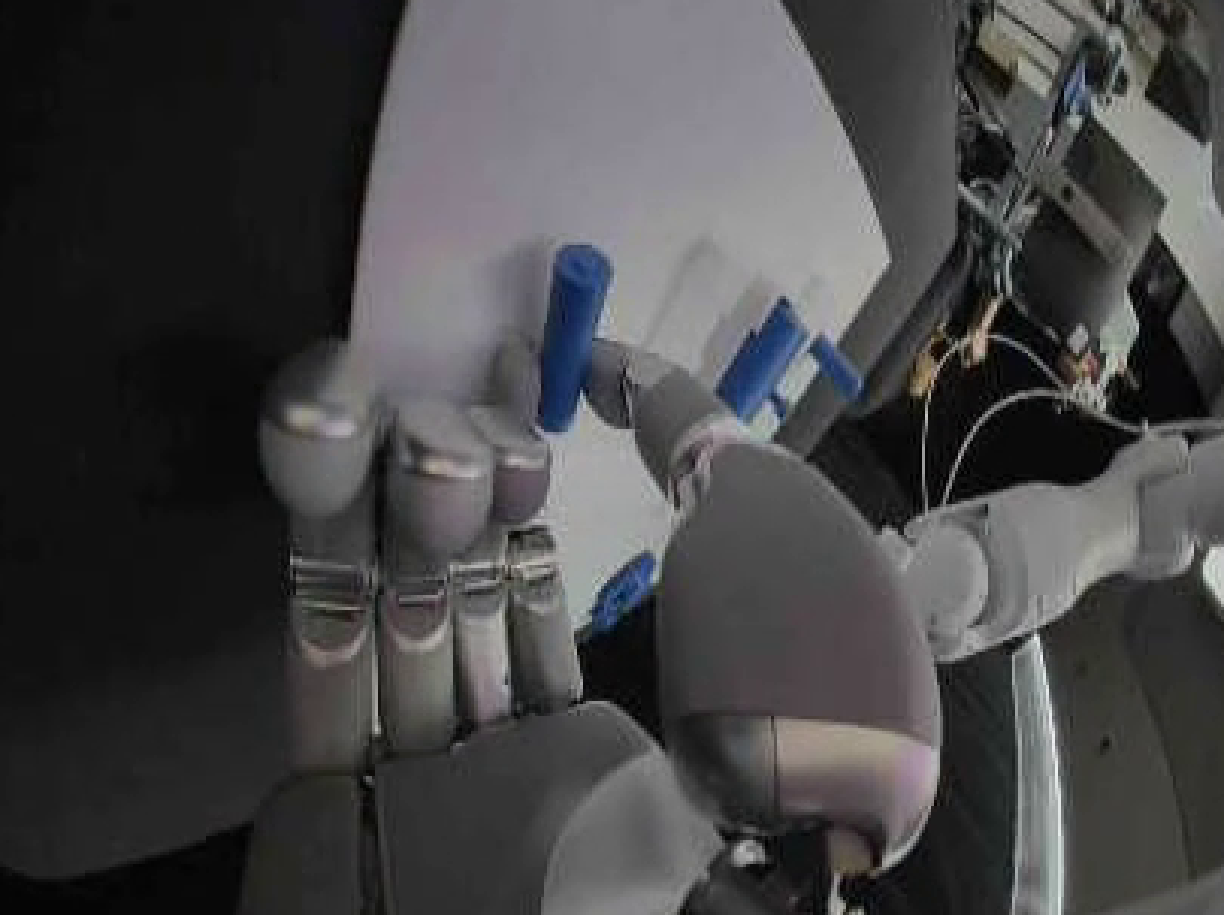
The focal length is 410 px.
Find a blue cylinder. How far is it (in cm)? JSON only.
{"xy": [578, 270], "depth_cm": 10.0}
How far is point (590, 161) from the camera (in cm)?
9.8
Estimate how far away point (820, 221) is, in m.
0.173
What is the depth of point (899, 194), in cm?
21.2
